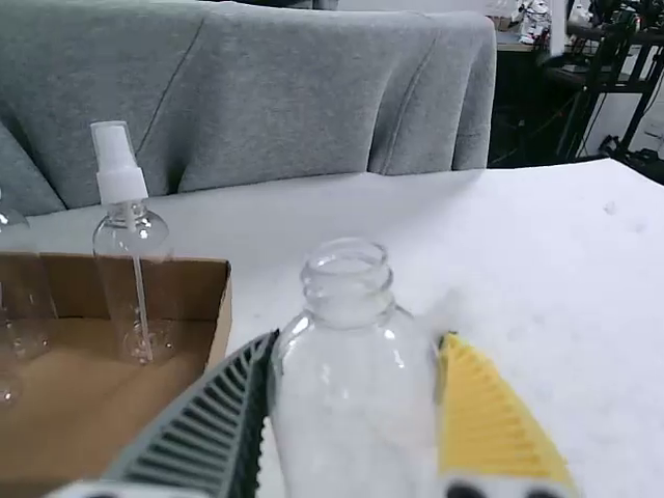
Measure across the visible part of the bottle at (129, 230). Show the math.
True size ≈ 14.4 cm
Edge pixels: (110, 121), (152, 361)
Size in pixels = √((152 - 110)² + (361 - 121)²) = 244 px
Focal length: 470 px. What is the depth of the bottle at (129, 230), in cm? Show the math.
Depth = focal length · true size / size in pixels = 470 · 14.4 / 244 = 27.7 cm
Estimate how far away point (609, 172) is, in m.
0.667
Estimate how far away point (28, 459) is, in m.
0.233
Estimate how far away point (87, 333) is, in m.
0.310
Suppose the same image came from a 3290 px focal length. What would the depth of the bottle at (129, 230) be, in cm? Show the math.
Depth = focal length · true size / size in pixels = 3290 · 14.4 / 244 = 194.2 cm
